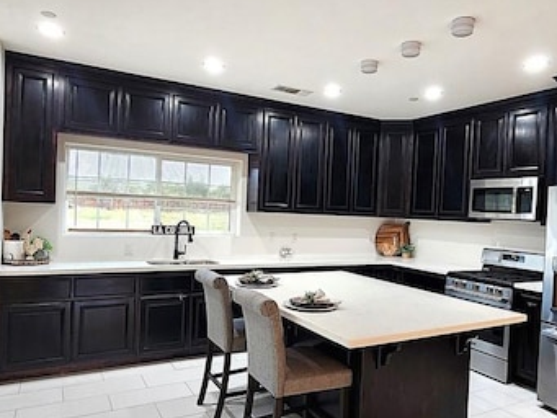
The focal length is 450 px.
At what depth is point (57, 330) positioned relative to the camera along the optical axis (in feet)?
12.3

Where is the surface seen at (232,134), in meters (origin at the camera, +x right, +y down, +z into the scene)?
(-0.46, -0.75, 4.70)

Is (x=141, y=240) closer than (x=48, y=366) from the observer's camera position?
No

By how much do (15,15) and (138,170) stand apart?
1.84 metres

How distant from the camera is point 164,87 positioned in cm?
434

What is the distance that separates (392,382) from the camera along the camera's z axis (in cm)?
258

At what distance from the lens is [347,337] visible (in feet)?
6.73

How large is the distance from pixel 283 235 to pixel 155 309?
6.03ft

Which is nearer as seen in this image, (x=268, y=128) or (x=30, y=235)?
(x=30, y=235)

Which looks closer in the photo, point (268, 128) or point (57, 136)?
point (57, 136)

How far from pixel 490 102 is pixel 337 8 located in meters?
2.58

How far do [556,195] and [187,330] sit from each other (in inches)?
132

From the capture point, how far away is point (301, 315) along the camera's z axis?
2.43 m

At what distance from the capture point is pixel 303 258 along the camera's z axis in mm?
5257

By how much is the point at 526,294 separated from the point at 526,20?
2.18 metres

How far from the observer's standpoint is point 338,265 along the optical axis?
500cm

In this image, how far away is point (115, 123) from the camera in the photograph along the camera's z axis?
4176 mm

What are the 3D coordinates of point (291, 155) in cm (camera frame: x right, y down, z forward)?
(16, -58, 502)

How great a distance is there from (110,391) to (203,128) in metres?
2.51

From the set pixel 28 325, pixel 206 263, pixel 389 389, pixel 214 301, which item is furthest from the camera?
pixel 206 263

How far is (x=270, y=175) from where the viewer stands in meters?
4.91

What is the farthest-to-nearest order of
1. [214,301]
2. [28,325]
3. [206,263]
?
[206,263] > [28,325] > [214,301]

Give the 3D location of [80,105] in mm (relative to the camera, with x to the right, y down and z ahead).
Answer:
(-1703, -889, 4043)
